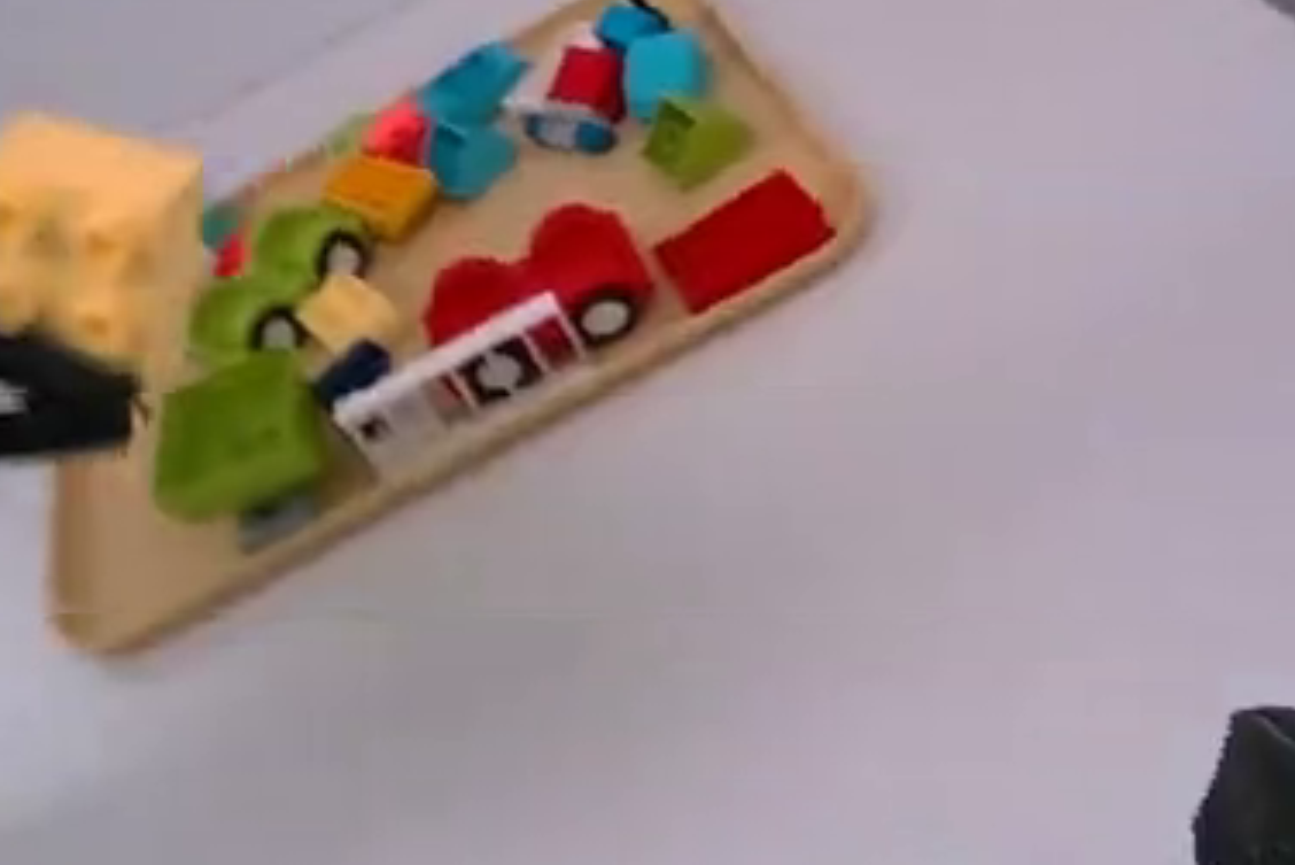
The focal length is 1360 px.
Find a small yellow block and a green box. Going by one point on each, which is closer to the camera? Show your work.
Small yellow block: at (390, 194), depth ≈ 65.2 cm
Green box: at (242, 429), depth ≈ 56.5 cm
Depths: 56.5 < 65.2
Closer: green box
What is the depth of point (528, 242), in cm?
61.8
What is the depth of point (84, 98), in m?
0.818
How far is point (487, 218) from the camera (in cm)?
64.3
